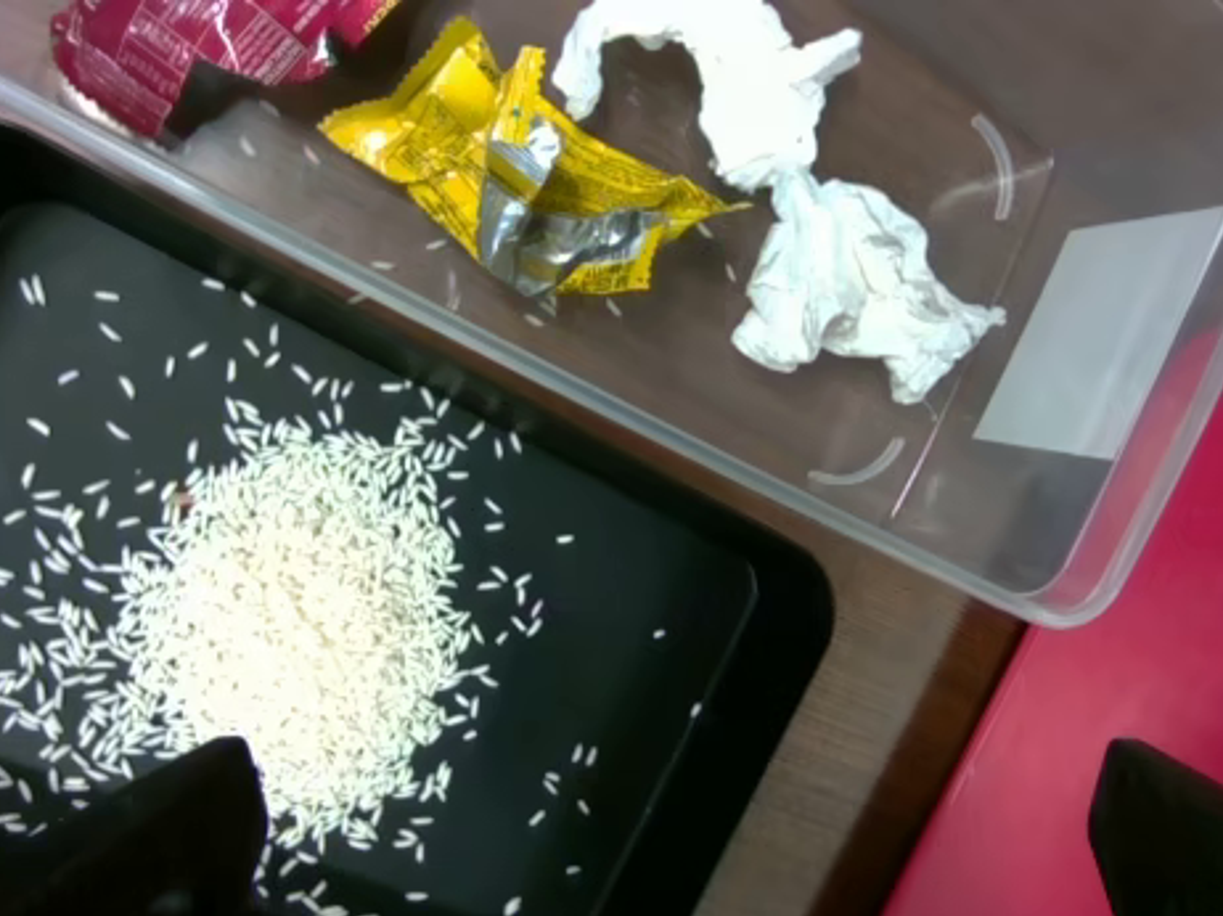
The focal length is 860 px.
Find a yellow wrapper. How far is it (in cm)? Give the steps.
Location: (562, 213)
Edge pixels: (409, 74), (650, 272)
Apparent size = √((650 - 409)² + (272 - 74)²) = 312 px
True size ≈ 8.9 cm
Distance = focal length · true size / apparent size = 860 · 8.9 / 312 = 24.5 cm
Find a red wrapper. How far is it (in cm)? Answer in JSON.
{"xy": [133, 43], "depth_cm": 21.4}
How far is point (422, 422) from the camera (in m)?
0.26
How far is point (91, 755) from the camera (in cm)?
24.4
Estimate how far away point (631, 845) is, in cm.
29.2
